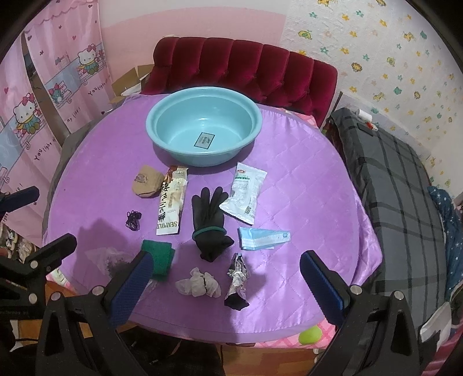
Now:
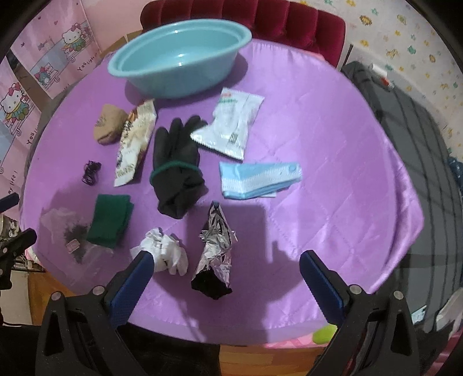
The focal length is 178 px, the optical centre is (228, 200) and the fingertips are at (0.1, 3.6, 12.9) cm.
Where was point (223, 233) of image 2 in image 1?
[242, 271]
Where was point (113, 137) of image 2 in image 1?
[153, 194]
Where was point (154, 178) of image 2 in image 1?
[196, 236]
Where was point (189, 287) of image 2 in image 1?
[222, 304]
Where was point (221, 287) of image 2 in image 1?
[242, 303]
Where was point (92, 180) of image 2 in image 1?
[135, 226]
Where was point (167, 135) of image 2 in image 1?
[201, 202]
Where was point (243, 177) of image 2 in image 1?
[254, 237]
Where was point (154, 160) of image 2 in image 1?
[194, 221]
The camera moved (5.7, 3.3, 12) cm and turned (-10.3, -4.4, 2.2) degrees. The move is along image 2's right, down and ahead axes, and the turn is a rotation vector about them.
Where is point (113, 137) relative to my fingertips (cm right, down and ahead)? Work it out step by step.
In image 1: (153, 194)
Lens distortion: too large to triangulate
Depth by eye ≈ 23.6 cm
Right of the camera ≈ -18.9 cm
Down from the camera ≈ -10.4 cm
From the fingertips = (right, down, depth) - fingertips = (-18.9, -10.4, 23.6) - (0.1, 3.6, 12.9) = (-19.0, -14.0, 10.7) cm
Would closing now pinch that exact spot? no
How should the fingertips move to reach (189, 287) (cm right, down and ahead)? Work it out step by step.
In image 1: (222, 304)
Lens distortion: too large to triangulate
Depth by eye ≈ 18.6 cm
Right of the camera ≈ -4.5 cm
Down from the camera ≈ 10.2 cm
From the fingertips = (right, down, depth) - fingertips = (-4.5, 10.2, 18.6) - (0.1, 3.6, 12.9) = (-4.6, 6.6, 5.7) cm
Would closing now pinch that exact spot? no
